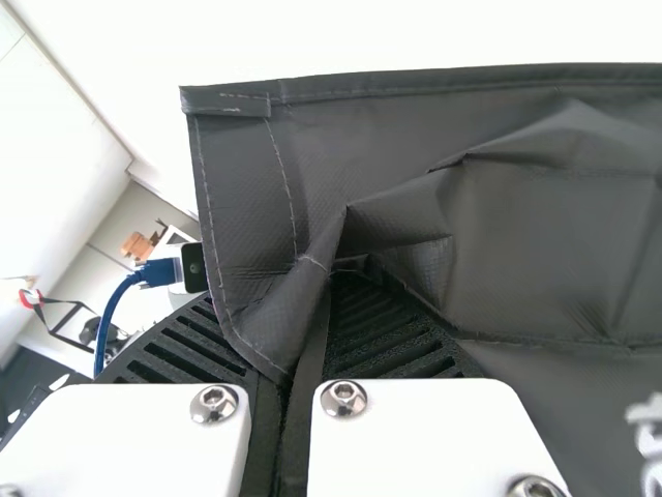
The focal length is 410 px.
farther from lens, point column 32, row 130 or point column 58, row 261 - point column 58, row 261
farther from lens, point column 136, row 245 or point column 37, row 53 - point column 136, row 245
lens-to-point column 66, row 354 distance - 4.09 meters
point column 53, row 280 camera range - 3.96 meters
